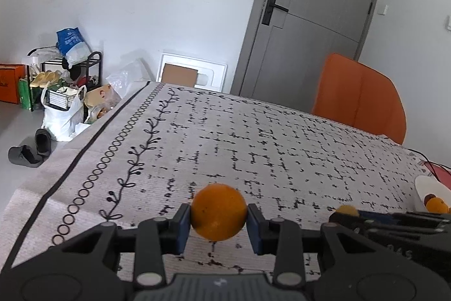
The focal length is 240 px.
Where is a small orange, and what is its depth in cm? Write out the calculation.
Location: (219, 208)
Endpoints: (218, 183), (218, 241)
Apparent size = 241 - 183 = 58 px
True size ≈ 3.4 cm
Distance from the camera = focal length · true size / apparent size = 240 · 3.4 / 58 = 14.1 cm
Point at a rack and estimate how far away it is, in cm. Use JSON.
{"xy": [94, 58], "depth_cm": 149.4}
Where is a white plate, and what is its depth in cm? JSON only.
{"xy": [424, 183], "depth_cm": 30.4}
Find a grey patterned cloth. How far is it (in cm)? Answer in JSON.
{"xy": [171, 141], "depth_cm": 29.3}
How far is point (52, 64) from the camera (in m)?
1.368
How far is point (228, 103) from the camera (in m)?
0.441
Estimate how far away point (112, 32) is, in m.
1.445
